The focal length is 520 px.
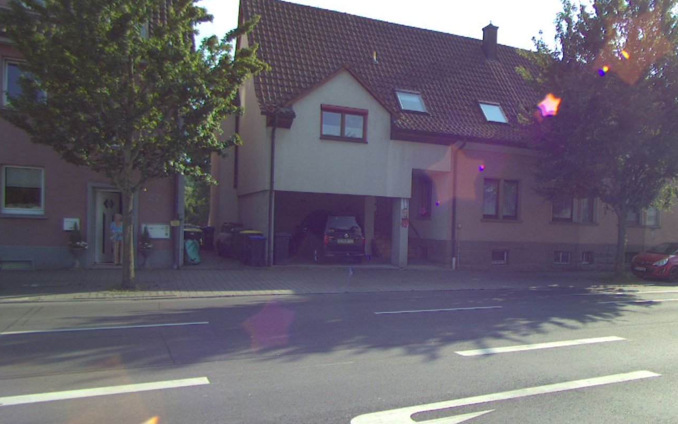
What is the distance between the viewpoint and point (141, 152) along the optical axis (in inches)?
513

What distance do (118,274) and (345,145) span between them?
8035 mm

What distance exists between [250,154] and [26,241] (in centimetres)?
720

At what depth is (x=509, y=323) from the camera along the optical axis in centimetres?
852

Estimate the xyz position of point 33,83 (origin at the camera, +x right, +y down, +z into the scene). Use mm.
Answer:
(-6703, -2706, 12364)

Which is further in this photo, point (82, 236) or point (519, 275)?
point (519, 275)

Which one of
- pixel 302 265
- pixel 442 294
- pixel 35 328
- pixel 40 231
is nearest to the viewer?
pixel 35 328

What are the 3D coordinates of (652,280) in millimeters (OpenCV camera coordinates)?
(11324, 2370, 17743)

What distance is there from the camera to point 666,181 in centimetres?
2319

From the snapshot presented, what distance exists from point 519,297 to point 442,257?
23.7 feet

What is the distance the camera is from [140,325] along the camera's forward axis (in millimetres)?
8083

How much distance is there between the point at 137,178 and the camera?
12.9 m

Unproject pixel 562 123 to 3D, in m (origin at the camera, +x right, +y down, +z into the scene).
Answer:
(7.24, -2.77, 16.39)

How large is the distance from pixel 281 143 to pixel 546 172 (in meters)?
9.24

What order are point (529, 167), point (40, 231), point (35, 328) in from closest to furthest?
point (35, 328) < point (40, 231) < point (529, 167)

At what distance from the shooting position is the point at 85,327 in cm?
795

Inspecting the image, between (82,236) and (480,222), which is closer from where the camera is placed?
(82,236)

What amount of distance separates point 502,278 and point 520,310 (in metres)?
7.00

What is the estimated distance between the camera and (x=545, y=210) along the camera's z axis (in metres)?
20.9

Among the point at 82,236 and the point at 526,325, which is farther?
the point at 82,236

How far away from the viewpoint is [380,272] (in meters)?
16.8

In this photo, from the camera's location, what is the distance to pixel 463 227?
19.7 metres

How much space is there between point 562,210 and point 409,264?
7.82 m
